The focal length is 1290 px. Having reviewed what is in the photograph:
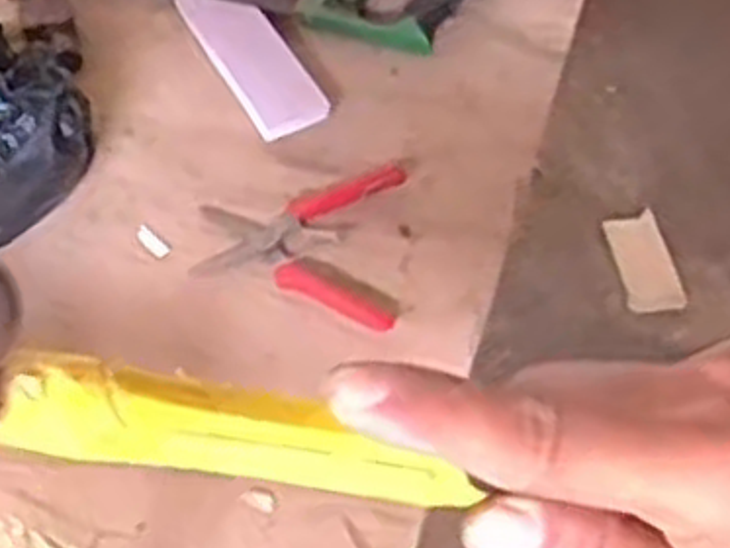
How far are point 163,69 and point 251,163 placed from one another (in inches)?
5.49

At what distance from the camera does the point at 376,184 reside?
104.7cm

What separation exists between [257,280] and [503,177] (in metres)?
0.217

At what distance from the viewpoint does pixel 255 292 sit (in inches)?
39.74

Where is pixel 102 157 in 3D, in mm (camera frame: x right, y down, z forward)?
(-223, -99, 1080)

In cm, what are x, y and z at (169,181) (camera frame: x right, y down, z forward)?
(-16.3, -7.7, 106.7)

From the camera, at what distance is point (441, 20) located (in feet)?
3.896

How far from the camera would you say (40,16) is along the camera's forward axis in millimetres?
1149

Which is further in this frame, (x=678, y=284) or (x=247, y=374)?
(x=678, y=284)

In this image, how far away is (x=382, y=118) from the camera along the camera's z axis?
3.641 feet

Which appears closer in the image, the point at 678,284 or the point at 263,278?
the point at 263,278

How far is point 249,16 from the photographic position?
3.832 ft

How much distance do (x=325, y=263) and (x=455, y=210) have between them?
11.3cm

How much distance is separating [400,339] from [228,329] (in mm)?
131

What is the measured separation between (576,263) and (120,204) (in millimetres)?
1044

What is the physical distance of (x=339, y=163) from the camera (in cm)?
107.9

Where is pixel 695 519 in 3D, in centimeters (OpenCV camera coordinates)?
(6.9, 5.2, 29.7)

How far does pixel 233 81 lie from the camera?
1132 mm

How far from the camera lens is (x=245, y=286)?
1013mm

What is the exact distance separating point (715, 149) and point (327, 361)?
4.586ft
